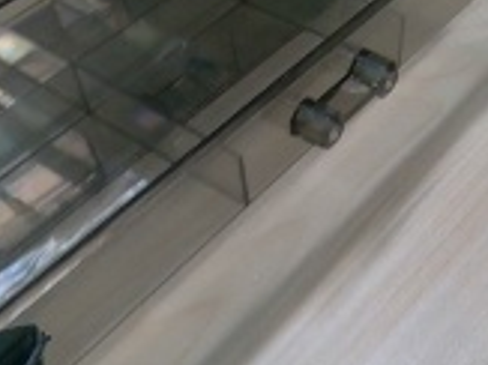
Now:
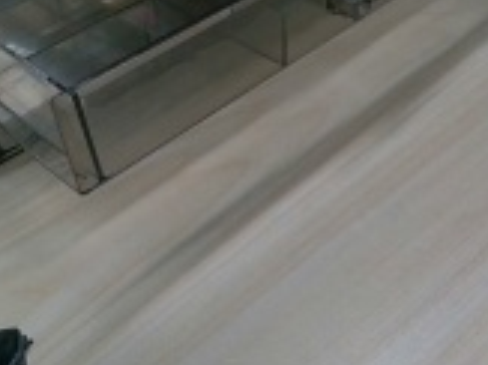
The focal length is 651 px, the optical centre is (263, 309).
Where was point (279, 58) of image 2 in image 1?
[241, 196]
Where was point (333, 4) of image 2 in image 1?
[298, 130]
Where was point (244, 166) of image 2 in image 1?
[213, 308]
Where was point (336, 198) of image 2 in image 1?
[322, 350]
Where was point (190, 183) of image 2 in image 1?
[152, 336]
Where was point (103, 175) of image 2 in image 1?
out of view
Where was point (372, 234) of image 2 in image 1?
out of view
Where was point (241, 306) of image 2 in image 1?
out of view
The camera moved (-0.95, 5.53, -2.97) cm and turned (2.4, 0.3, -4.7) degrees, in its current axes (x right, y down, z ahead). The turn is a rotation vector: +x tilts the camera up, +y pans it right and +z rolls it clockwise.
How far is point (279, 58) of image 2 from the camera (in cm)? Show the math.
In image 1: (241, 196)
Lens distortion: small
Without the rotation = (241, 196) rotated by (-2.4, -0.3, 4.7) degrees = (246, 222)
Disparity in y = 222 − 58 = 164 px
Pixels from centre = 222 − 309 = -87 px
Depth = (focal length × move down − pixels from centre × move ahead) / disparity = (651 × 5.53 − (-87) × (-2.97)) / 164 = (3600.03 − 258.39) / 164 = 3341.64 / 164 = 20.4 cm
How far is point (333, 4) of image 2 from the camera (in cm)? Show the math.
In image 1: (298, 130)
Lens distortion: small
Without the rotation = (298, 130) rotated by (-2.4, -0.3, 4.7) degrees = (308, 162)
Disparity in y = 162 − 4 = 158 px
Pixels from centre = 162 − 309 = -147 px
Depth = (focal length × move down − pixels from centre × move ahead) / disparity = (651 × 5.53 − (-147) × (-2.97)) / 158 = (3600.03 − 436.59) / 158 = 3163.44 / 158 = 20.0 cm
